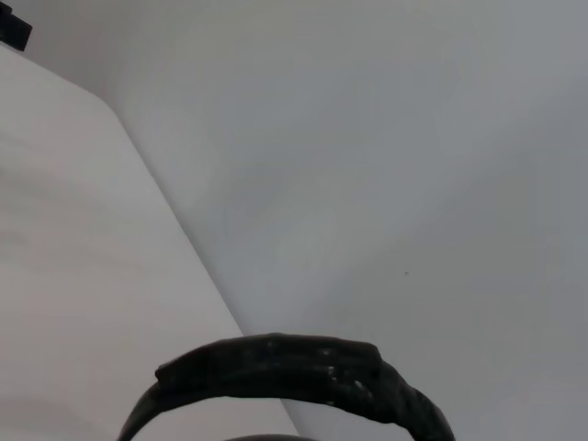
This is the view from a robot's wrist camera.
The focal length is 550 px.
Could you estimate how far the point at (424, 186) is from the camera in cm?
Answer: 46.0
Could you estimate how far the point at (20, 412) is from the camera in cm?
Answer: 29.0
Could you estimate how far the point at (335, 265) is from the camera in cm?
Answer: 49.0
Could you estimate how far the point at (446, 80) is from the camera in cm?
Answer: 47.0
